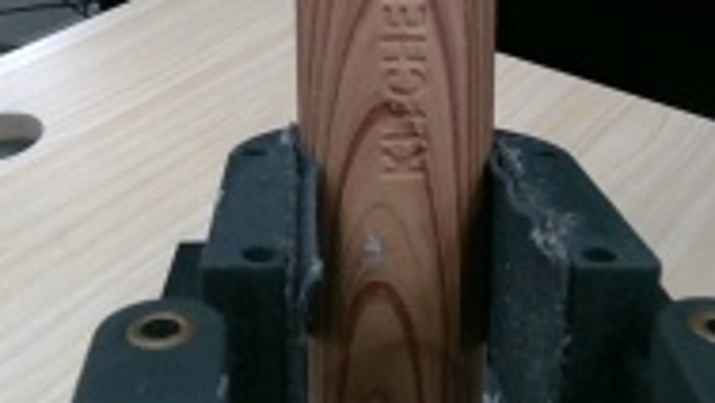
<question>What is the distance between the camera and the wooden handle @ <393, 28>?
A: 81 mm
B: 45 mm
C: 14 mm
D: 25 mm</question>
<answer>A</answer>
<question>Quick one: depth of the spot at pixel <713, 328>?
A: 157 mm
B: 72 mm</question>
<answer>B</answer>
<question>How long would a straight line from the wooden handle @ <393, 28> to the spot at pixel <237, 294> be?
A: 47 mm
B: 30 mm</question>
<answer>B</answer>
